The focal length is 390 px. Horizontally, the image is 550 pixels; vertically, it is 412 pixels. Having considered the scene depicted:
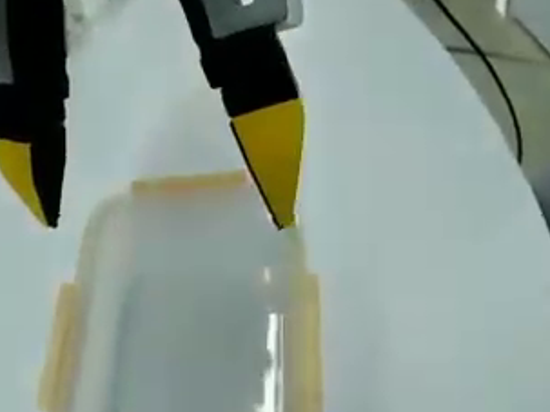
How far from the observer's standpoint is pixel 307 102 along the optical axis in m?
0.341

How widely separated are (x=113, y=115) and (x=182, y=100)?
7.0 cm

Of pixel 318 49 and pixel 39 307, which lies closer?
pixel 39 307

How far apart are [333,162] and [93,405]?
238 millimetres

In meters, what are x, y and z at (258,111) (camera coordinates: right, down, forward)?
(-0.004, -0.028, 0.111)

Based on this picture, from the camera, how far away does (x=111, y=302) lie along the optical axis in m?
0.229

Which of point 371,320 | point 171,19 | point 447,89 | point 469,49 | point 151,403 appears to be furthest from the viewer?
point 469,49

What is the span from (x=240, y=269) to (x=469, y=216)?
17.4cm

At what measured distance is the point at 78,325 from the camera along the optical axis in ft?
0.716

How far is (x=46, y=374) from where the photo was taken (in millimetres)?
196

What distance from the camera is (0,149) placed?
12.2 centimetres

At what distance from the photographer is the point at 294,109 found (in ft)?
0.366

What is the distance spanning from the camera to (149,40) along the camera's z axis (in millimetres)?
445

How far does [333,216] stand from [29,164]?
19.3 centimetres

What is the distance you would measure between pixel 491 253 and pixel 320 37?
29.6 cm

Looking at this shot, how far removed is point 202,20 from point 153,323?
0.185 m

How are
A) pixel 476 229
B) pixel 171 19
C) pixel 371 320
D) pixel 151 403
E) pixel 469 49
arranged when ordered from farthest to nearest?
pixel 469 49
pixel 171 19
pixel 476 229
pixel 371 320
pixel 151 403

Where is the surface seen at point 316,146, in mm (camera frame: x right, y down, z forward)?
(34, -48, 307)

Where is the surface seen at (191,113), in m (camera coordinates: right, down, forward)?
(-0.072, -0.086, 0.341)

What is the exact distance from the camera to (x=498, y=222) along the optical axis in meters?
0.260

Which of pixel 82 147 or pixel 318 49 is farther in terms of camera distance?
pixel 318 49

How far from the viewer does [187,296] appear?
0.231 m

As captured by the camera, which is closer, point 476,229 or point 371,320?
point 371,320
